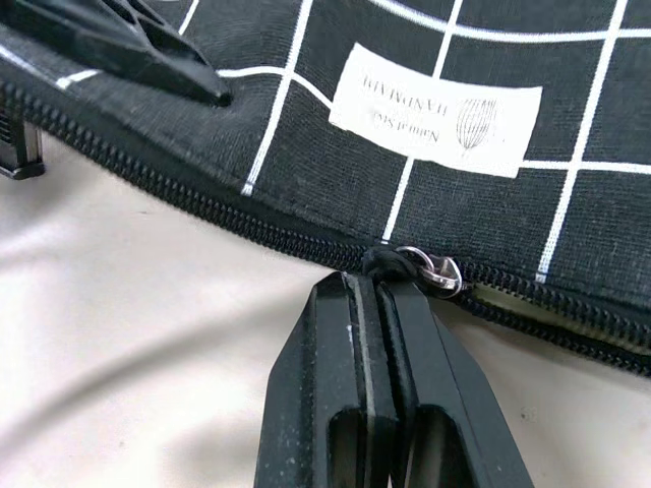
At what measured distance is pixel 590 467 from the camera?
0.093 m

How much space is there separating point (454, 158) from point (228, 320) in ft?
0.244

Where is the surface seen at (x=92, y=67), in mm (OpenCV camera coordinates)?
(-53, -41, 93)

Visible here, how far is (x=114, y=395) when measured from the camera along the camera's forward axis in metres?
0.108

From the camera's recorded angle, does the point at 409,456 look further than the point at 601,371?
No

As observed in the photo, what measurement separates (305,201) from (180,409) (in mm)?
64

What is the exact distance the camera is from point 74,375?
0.361 ft

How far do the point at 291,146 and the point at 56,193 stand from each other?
0.295 feet

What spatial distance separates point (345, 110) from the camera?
4.14 inches

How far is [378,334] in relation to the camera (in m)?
0.069

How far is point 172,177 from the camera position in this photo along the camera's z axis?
3.59 inches

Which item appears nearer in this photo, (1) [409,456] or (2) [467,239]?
(1) [409,456]

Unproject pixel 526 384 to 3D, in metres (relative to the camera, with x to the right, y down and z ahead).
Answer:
(0.051, 0.035, 0.099)

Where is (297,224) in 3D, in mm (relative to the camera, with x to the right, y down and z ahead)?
(-6, -5, 96)

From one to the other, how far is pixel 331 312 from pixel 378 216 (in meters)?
0.037

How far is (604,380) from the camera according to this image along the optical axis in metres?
0.098

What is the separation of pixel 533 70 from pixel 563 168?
0.105 feet

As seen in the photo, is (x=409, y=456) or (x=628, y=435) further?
(x=628, y=435)

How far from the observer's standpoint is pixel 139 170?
90 millimetres

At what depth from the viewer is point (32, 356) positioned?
0.112 metres

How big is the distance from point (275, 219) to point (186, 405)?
5.5cm
